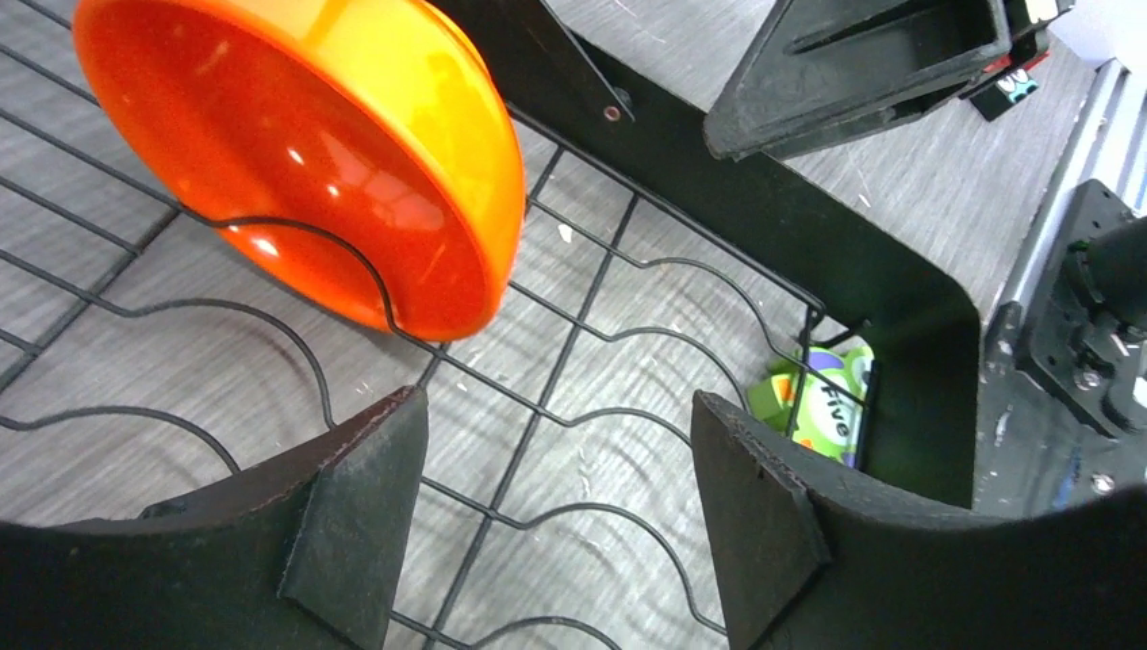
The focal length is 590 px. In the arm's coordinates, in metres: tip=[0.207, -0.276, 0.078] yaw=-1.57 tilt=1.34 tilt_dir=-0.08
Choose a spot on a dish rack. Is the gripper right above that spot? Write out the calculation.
Dish rack: at (698, 267)
Where the gripper would land: (508, 456)
Gap right in the image ≈ 0.084 m
Gap up in the image ≈ 0.092 m
Image right, in the arm's axes = (cos(yaw), sin(yaw)) = (cos(-1.57), sin(-1.57)) = (0.001, -1.000)
Image up, in the arm's axes = (-sin(yaw), cos(yaw)) = (1.000, 0.001)
Move = gap right · image right + gap up · image up = 0.084 · (0.001, -1.000) + 0.092 · (1.000, 0.001) = (0.092, -0.084) m
Target = tip + move = (0.207, -0.276) + (0.092, -0.084) = (0.299, -0.360) m
Distance to move = √(0.092² + (-0.084)²) = 0.125 m
Lined up (within 0.02 m)? 0.125 ≥ 0.02, so no
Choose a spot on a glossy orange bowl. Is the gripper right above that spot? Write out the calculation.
Glossy orange bowl: at (309, 111)
Where the gripper would land: (508, 456)
Gap right in the image ≈ -0.076 m
Gap up in the image ≈ 0.082 m
Image right, in the arm's axes = (cos(yaw), sin(yaw)) = (cos(-1.57), sin(-1.57)) = (0.001, -1.000)
Image up, in the arm's axes = (-sin(yaw), cos(yaw)) = (1.000, 0.001)
Move = gap right · image right + gap up · image up = -0.076 · (0.001, -1.000) + 0.082 · (1.000, 0.001) = (0.082, 0.076) m
Target = tip + move = (0.207, -0.276) + (0.082, 0.076) = (0.289, -0.200) m
Distance to move = √(0.082² + 0.076²) = 0.112 m
Lined up (within 0.02 m)? 0.112 ≥ 0.02, so no
